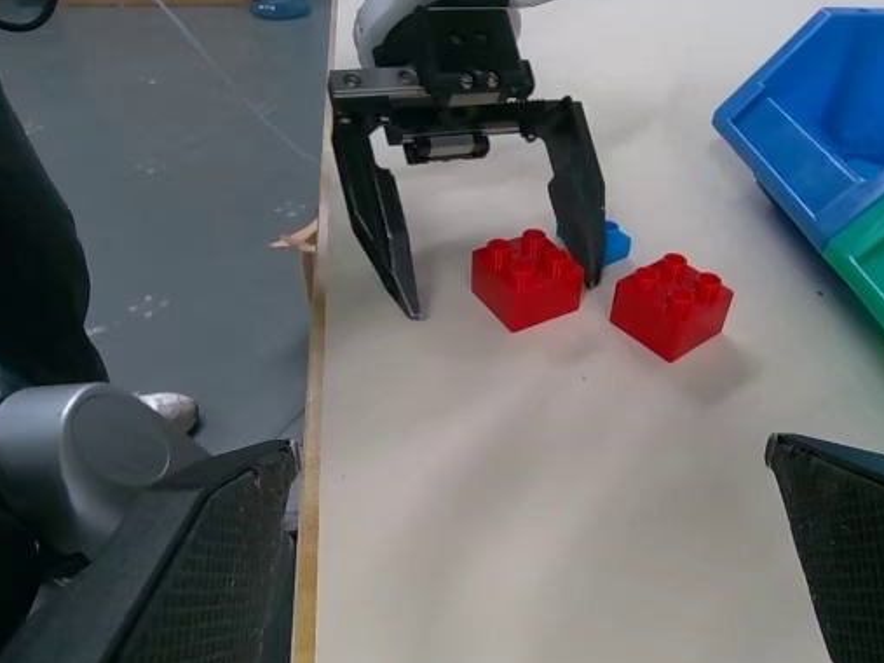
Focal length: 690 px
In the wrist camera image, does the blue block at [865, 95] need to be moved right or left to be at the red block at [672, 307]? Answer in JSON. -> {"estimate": "left"}
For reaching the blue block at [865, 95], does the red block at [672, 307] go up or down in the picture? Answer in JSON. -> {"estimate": "up"}
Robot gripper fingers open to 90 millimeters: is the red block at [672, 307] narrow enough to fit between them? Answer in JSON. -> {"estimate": true}
